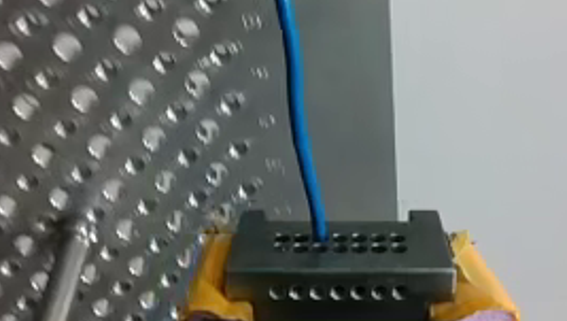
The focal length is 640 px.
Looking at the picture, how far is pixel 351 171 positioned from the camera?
26.1cm

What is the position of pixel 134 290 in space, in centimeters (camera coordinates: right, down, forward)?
(-6.4, 5.6, 28.3)

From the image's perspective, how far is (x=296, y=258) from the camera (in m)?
0.12

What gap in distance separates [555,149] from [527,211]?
13.0 centimetres

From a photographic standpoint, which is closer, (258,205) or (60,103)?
(60,103)

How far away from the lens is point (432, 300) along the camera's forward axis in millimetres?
111

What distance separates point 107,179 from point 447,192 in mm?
903

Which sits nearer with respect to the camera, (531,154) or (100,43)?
(100,43)

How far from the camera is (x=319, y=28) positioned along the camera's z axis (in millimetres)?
228

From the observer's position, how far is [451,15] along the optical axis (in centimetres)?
88.6

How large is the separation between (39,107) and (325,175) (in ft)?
0.36

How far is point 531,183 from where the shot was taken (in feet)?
3.61

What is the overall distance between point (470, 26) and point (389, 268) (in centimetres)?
85.9

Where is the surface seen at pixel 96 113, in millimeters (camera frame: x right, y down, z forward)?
(-68, -17, 238)

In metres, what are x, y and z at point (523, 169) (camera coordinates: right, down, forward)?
(0.415, 0.015, 1.082)

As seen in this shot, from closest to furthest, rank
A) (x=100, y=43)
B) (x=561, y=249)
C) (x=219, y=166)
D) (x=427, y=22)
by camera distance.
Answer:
(x=100, y=43) < (x=219, y=166) < (x=427, y=22) < (x=561, y=249)

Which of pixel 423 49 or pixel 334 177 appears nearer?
pixel 334 177

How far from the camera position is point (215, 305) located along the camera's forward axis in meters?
0.11

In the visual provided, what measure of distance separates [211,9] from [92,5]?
0.127ft

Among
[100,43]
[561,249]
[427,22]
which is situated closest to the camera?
[100,43]

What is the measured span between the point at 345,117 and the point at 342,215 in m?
0.05

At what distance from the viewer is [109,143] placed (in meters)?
0.24

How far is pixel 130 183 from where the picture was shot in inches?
10.04
